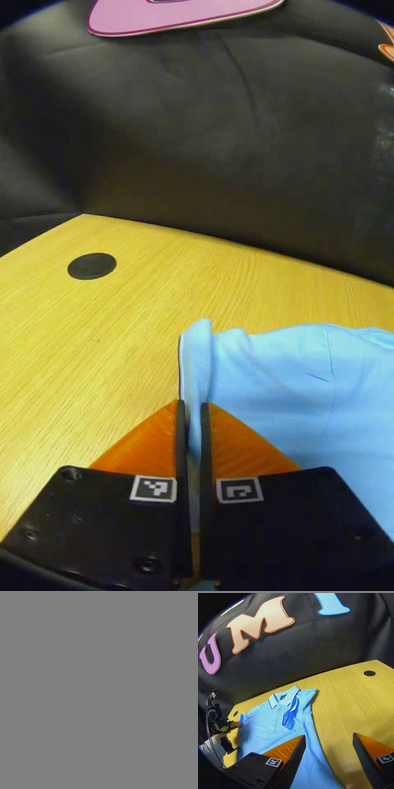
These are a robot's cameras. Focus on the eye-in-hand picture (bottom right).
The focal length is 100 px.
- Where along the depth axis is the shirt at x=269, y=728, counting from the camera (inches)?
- Estimated at 12.2in.
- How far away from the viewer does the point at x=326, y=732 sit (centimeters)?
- Depth: 21.1cm.
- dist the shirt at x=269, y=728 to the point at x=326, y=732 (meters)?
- That's roughly 0.200m.
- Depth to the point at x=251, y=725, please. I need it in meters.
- I'd estimate 0.369m.
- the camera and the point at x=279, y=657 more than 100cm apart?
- No
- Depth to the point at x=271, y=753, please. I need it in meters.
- It's about 0.089m away.
